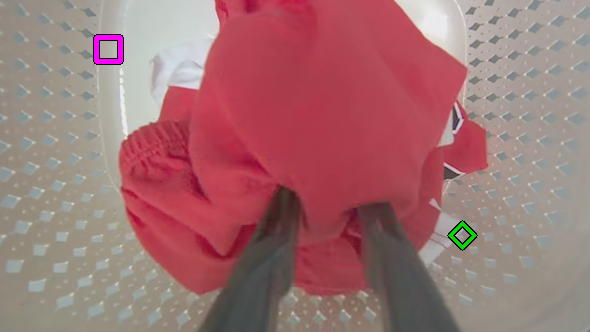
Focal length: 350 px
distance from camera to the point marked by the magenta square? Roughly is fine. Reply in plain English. Its depth is about 23 cm.
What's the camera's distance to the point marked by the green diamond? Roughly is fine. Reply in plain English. Somewhere near 22 cm.
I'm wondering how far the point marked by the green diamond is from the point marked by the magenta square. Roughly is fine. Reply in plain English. Looks like 26 cm.
